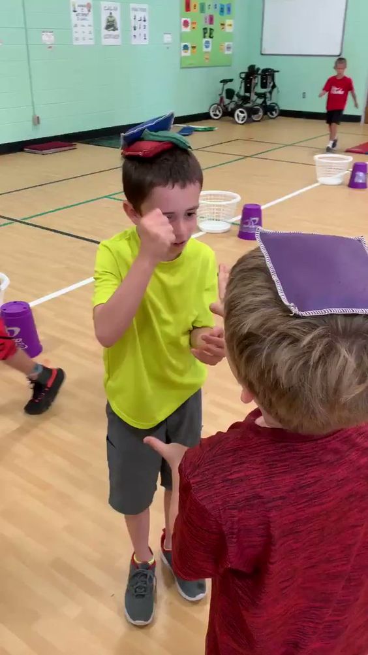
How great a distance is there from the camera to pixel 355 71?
9547 millimetres

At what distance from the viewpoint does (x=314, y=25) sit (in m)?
9.55

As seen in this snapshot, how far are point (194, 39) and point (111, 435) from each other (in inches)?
362

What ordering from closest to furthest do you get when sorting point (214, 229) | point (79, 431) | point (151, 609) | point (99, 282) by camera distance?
point (99, 282) → point (151, 609) → point (79, 431) → point (214, 229)

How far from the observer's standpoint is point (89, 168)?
241 inches

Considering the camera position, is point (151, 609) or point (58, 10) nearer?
point (151, 609)

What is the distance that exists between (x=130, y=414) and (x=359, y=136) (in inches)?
327

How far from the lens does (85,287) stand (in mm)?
3184

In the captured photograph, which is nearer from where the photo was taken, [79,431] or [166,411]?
[166,411]

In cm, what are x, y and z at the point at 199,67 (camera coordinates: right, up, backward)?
(27, 438, -932)

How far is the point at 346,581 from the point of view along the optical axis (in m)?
0.71

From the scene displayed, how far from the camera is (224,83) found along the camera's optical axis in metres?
9.71

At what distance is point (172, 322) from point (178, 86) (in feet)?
28.7

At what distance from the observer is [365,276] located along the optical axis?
23.3 inches

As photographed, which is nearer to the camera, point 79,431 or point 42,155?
point 79,431

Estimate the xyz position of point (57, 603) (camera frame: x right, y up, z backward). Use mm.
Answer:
(-328, -715, -1438)

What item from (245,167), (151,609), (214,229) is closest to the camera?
(151,609)

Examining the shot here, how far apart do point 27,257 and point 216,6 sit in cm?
762

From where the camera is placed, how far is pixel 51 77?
707 cm

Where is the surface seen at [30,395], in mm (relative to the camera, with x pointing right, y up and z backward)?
(-637, -280, -2293)

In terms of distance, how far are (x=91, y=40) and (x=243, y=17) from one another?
3971 mm

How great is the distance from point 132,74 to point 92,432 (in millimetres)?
7307

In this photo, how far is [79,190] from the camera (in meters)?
5.24
